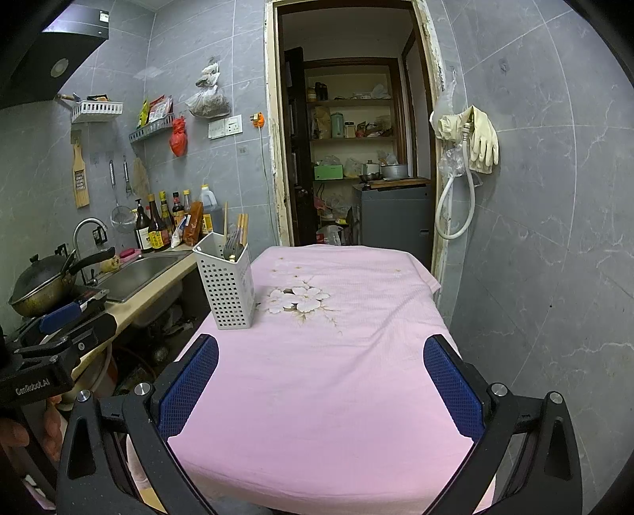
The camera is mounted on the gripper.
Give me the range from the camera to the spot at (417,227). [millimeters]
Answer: 1345 mm.
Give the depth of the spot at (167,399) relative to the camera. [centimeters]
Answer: 6.1 cm.
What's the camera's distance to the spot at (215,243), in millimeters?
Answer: 481 mm.
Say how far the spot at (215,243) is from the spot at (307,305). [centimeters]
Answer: 23.4 cm.
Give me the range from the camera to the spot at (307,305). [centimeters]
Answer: 50.4 cm.
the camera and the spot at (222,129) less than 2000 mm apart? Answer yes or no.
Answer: Yes.
